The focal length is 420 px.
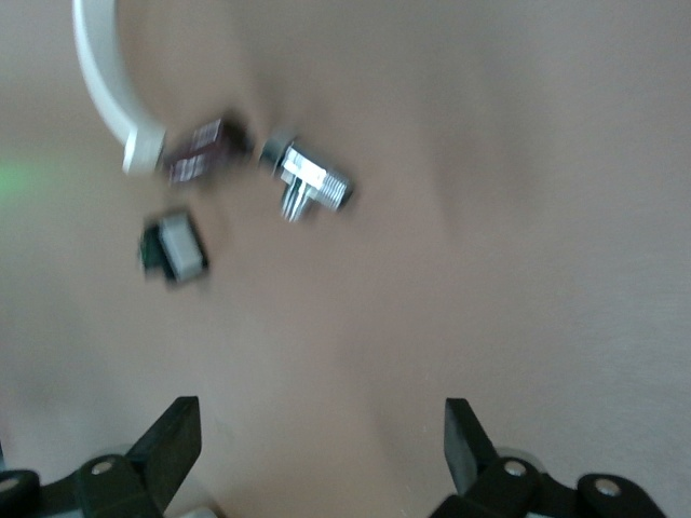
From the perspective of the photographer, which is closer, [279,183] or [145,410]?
[279,183]

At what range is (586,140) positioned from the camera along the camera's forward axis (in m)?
0.196

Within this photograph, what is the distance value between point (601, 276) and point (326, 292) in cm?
16.3

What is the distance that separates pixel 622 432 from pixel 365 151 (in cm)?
21.3

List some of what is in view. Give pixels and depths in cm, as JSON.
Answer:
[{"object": "metal fitting", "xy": [310, 183], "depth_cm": 24.4}, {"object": "dark ribbed block", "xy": [194, 149], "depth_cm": 26.7}, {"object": "white cap", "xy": [174, 246], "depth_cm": 30.4}]

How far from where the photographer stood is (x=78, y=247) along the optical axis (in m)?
0.398

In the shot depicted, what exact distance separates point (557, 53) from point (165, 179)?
0.894 ft

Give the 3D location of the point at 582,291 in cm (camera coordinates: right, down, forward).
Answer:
(12.1, 1.5, 21.6)

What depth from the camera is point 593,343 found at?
0.222 m

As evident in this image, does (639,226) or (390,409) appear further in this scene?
(390,409)

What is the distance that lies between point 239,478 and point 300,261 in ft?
0.809

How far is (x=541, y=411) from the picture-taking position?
0.246 metres

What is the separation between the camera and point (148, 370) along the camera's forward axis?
40.9 centimetres

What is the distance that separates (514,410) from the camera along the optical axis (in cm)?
25.3

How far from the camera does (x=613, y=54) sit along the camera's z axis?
182mm

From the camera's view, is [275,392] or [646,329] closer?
[646,329]

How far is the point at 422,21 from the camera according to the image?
211mm

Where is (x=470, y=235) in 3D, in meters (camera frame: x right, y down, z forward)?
(0.068, -0.016, 0.233)
